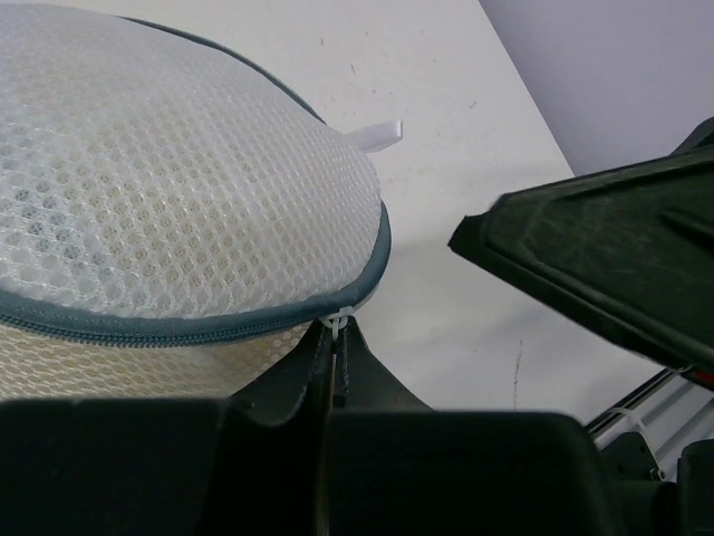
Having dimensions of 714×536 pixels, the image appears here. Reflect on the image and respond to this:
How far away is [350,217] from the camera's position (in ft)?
0.46

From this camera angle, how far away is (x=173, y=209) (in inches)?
4.18

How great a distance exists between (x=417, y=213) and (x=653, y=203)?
28.8 cm

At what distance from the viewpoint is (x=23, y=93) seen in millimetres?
104

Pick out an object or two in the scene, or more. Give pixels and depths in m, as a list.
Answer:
- laundry bag (167, 168): 0.110 m

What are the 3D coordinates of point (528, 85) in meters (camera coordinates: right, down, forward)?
(0.241, -0.259, 0.605)

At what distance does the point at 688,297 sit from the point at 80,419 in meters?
0.10

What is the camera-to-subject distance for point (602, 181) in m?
0.09

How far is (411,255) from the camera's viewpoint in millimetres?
350

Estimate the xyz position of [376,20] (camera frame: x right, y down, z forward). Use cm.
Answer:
(2.2, -26.4, 45.7)

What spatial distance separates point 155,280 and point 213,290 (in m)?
0.01

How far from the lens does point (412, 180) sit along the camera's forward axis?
0.39 metres

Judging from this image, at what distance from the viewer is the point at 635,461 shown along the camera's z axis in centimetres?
36.5

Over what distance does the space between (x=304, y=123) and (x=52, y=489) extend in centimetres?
13.5

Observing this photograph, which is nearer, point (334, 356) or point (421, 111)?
point (334, 356)

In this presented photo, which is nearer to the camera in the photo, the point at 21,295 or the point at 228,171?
the point at 21,295

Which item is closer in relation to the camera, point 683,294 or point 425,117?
point 683,294

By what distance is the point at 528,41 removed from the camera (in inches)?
23.42
